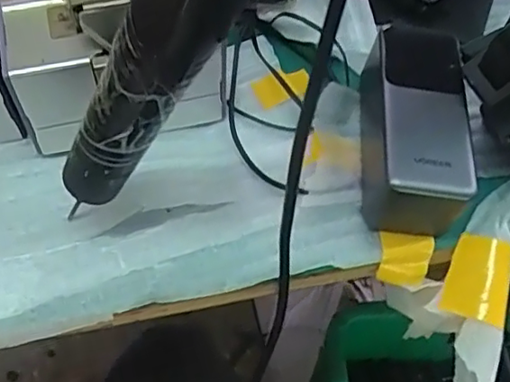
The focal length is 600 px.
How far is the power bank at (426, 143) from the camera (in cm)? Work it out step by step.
Endpoints: (416, 28), (420, 236)
True span ≈ 13.1 cm
Span in pixels = √((420 − 416)² + (236 − 28)²) = 208 px
Depth = focal length × true span / span in pixels = 600 × 13.1 / 208 = 37.8 cm
